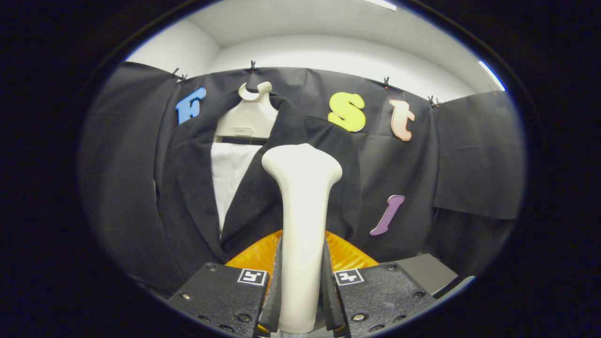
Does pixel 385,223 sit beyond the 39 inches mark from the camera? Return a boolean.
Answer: false
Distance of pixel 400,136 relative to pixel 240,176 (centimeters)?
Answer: 79.2 centimeters
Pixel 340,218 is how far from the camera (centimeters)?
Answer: 22.7 centimeters
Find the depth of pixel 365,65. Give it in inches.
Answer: 25.5 inches
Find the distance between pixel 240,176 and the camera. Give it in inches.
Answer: 8.6 inches
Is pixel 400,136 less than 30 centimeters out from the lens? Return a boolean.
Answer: false
